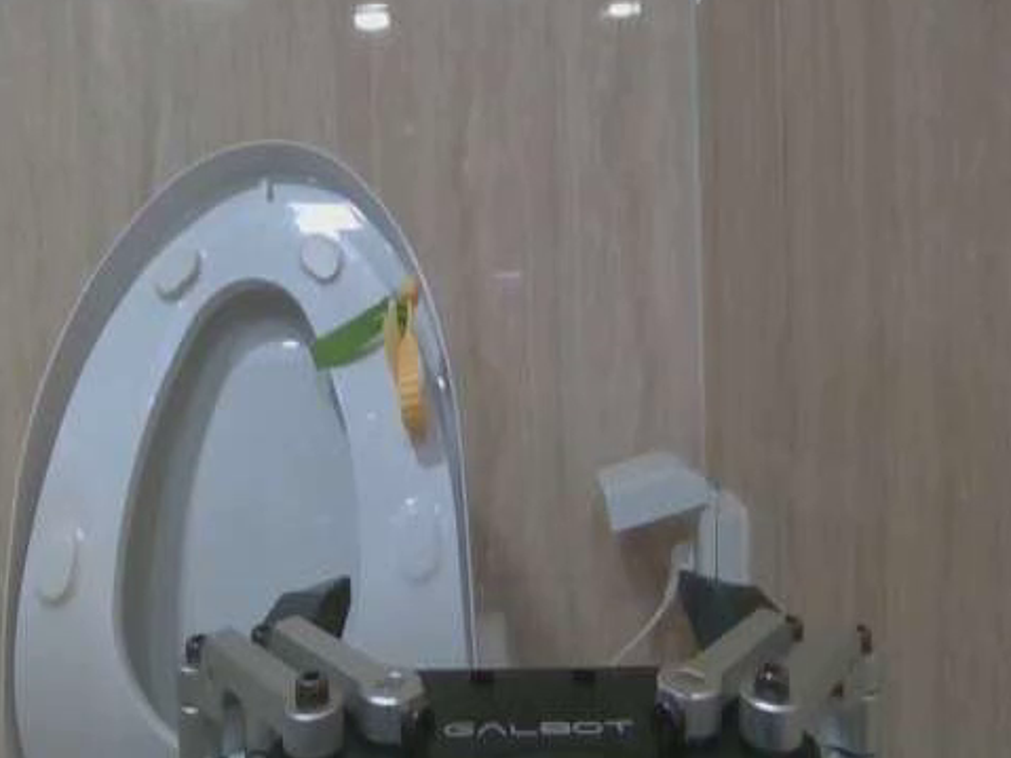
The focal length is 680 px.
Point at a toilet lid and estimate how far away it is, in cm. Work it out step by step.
Pixel: (193, 332)
Opposite edges: (15, 499), (462, 481)
Size in pixels = √((462 − 15)² + (499 − 481)²) = 447 px
Real size ≈ 38.1 cm
Depth = focal length × real size / size in pixels = 680 × 38.1 / 447 = 58.0 cm
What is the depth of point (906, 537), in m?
0.519
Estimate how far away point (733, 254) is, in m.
0.847
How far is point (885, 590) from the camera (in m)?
0.553
